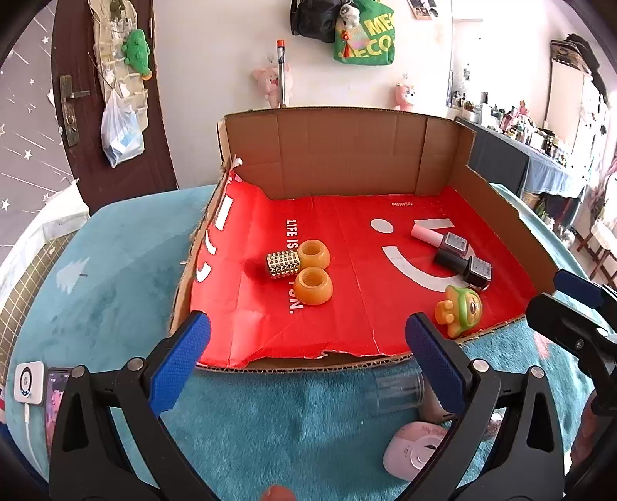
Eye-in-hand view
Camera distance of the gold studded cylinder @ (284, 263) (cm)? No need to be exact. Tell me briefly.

The camera is separated from the gold studded cylinder @ (284, 263) by 23 centimeters.

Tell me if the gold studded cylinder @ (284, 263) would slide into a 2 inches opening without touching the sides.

yes

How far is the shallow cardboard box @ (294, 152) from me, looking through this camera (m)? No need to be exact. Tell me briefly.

From the viewpoint of this photo, the shallow cardboard box @ (294, 152) is 0.31 meters away.

